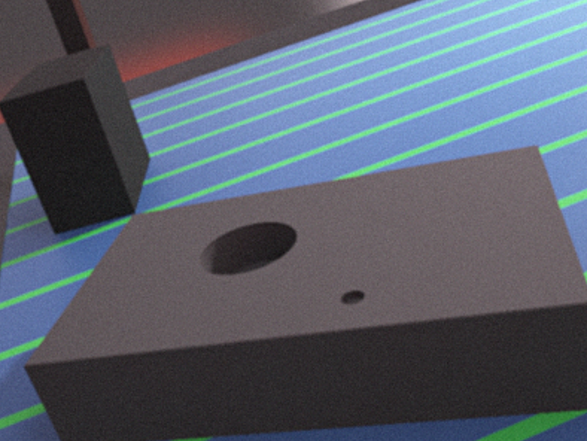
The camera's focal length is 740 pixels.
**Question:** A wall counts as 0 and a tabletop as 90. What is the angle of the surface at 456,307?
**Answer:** Roughly 90 degrees.

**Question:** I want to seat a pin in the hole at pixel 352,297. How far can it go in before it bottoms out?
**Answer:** Roughly 0.3 cm.

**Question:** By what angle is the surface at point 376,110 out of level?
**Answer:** Roughly 0 degrees.

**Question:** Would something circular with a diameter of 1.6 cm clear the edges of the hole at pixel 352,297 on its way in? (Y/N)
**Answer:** N.

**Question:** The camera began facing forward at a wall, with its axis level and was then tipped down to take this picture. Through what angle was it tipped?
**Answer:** Roughly 25 degrees.

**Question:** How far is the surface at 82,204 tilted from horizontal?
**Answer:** Roughly 90 degrees.

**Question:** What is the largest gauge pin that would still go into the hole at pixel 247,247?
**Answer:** Roughly 4.3 cm.

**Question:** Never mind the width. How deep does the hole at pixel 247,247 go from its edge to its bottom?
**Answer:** Roughly 2.0 cm.

